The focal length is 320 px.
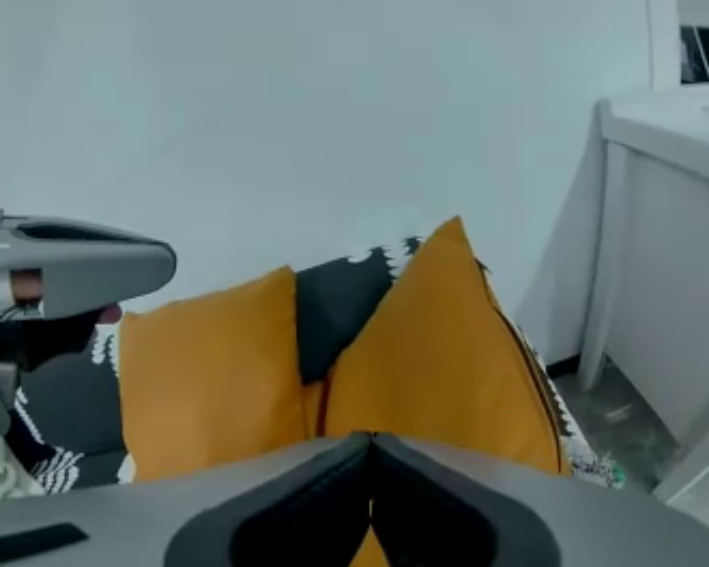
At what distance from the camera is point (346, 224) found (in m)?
0.58

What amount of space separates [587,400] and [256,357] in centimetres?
96.0

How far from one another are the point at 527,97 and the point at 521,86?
0.02 metres

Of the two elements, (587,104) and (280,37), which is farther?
(587,104)

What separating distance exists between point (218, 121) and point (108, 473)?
925 mm

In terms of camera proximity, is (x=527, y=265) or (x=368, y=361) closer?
(x=368, y=361)

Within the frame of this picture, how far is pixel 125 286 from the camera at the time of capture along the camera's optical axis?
15.7cm

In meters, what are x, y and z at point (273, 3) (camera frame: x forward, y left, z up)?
(0.379, 0.123, 0.409)

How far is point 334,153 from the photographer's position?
1.681ft

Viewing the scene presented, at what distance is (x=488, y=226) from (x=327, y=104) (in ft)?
1.23

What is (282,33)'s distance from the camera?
1.329 ft

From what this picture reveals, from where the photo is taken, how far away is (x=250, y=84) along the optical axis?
444mm

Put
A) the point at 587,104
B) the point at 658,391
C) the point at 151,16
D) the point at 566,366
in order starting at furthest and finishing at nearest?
the point at 566,366 → the point at 658,391 → the point at 587,104 → the point at 151,16

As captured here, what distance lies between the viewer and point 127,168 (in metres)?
0.50

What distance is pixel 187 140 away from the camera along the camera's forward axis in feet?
1.59

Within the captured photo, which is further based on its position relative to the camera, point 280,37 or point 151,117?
point 151,117

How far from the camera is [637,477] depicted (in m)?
0.61

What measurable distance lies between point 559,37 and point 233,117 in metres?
0.56

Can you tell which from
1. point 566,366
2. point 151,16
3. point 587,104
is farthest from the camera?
point 566,366

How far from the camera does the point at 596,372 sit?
80.9 cm

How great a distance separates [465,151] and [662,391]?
0.68 metres

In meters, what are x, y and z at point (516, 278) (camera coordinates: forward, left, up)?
(0.675, -0.362, 0.011)

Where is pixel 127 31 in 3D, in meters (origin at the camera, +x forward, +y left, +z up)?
(0.376, 0.364, 0.395)
